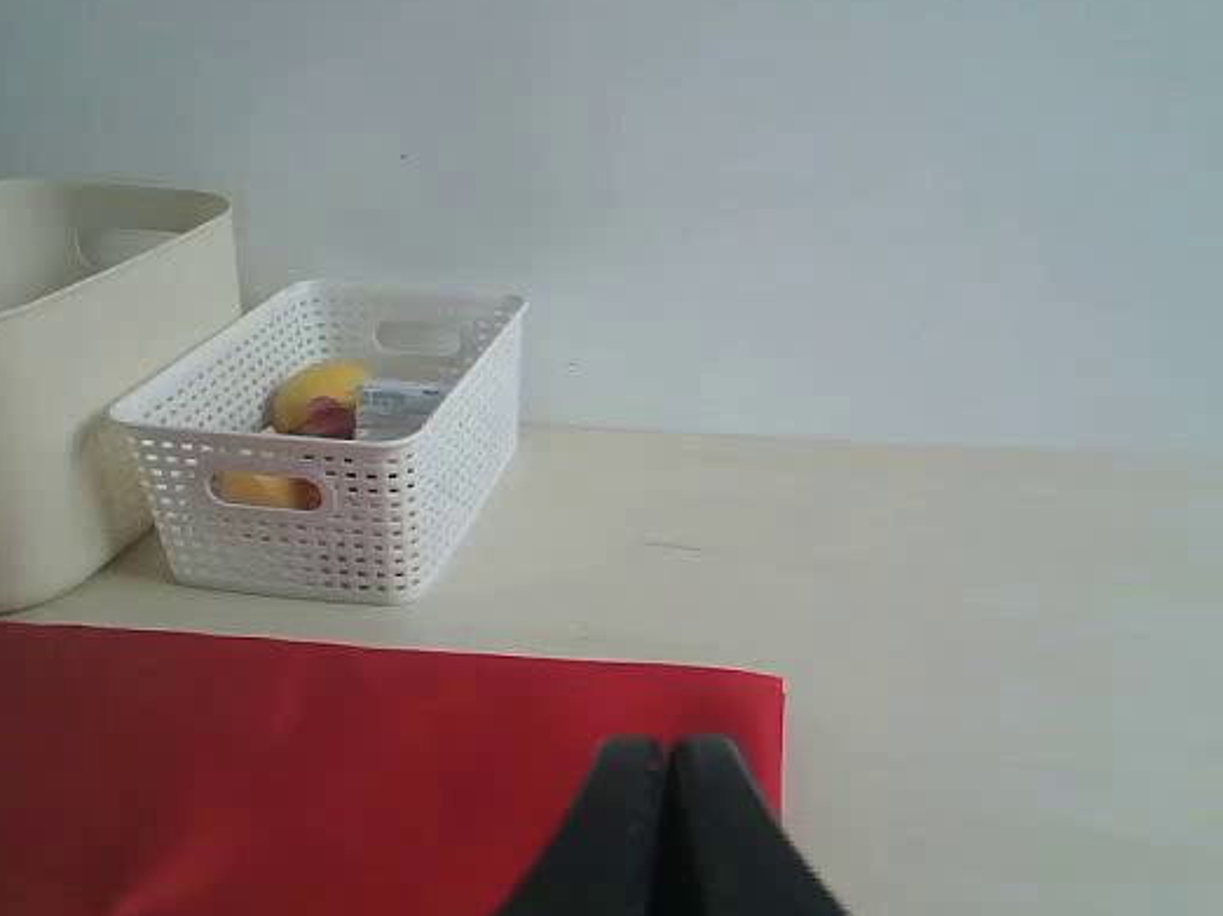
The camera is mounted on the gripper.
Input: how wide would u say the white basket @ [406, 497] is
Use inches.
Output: The white basket @ [406, 497]: about 8 in.
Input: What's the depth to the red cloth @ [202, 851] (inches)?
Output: The red cloth @ [202, 851] sits about 16 in away.
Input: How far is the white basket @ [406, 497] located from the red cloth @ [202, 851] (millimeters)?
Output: About 176 mm, straight-line.
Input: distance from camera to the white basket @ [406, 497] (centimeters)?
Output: Maybe 52 cm.
